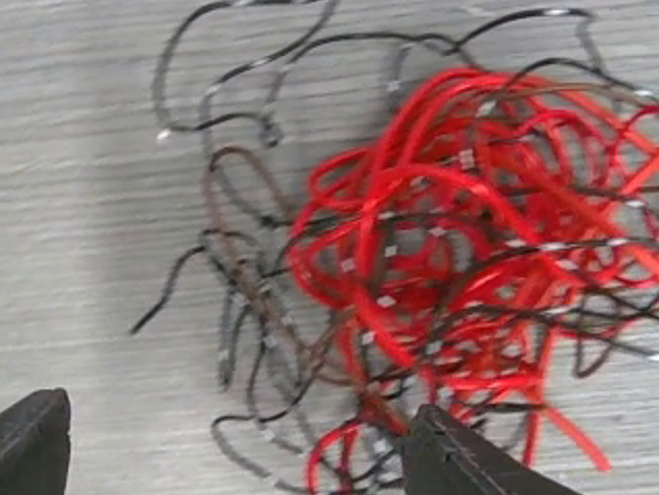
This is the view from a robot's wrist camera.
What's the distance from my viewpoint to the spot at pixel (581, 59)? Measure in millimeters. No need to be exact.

Estimated at 244 mm.

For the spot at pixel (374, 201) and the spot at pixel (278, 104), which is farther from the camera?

The spot at pixel (278, 104), by depth.

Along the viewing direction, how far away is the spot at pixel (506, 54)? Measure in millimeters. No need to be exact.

242 mm from the camera.

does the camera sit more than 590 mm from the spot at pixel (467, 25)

Nope.

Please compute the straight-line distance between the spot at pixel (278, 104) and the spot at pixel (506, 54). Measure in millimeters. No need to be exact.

Just about 66 mm.

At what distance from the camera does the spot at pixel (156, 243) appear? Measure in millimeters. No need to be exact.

Estimated at 239 mm.

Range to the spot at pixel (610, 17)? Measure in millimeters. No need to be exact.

I'd say 243 mm.

